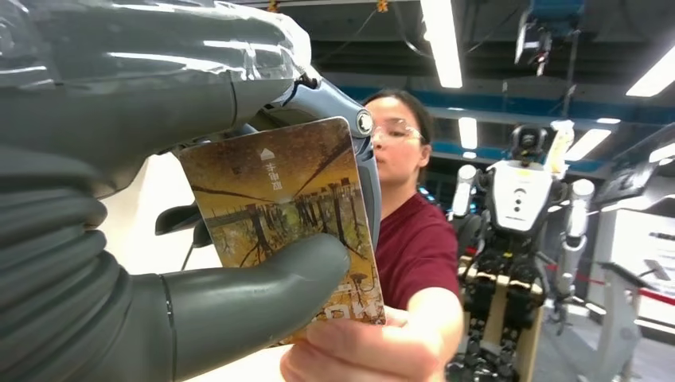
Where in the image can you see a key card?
[286,214]

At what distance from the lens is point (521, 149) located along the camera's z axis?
1.80m
